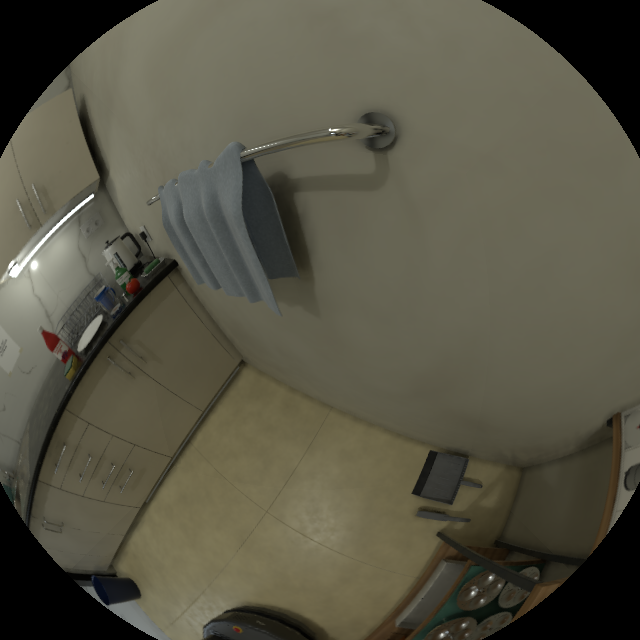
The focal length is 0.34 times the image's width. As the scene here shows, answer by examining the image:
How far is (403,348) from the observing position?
430mm

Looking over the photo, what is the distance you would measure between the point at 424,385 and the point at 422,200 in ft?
1.469

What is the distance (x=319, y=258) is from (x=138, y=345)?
882 mm

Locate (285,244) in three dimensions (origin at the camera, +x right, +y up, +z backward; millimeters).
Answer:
(-55, 120, -326)

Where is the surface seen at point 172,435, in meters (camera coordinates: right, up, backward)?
(-0.847, -0.663, -0.913)

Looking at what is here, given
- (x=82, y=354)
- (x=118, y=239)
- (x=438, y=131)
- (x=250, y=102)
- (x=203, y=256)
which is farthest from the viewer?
(x=118, y=239)

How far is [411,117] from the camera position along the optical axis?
13.6cm

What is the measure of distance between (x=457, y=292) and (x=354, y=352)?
0.325 m

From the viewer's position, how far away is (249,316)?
0.737 meters

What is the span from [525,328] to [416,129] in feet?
1.028

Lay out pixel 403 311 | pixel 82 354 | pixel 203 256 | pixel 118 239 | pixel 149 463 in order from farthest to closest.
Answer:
1. pixel 149 463
2. pixel 118 239
3. pixel 82 354
4. pixel 203 256
5. pixel 403 311

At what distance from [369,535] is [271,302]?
1107mm

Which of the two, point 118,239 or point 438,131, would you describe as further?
point 118,239

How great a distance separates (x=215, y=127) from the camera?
22.8 cm

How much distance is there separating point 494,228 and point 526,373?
0.308m

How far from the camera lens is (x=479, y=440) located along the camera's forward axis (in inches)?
22.82

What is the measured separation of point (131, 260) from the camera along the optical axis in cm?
80.2

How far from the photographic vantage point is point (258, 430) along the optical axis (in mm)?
1090

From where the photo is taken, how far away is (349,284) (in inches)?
14.79

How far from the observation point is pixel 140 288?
66.1 centimetres

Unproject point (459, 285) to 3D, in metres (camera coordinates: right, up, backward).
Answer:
(0.196, 0.048, -0.257)

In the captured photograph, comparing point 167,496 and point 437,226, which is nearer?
point 437,226
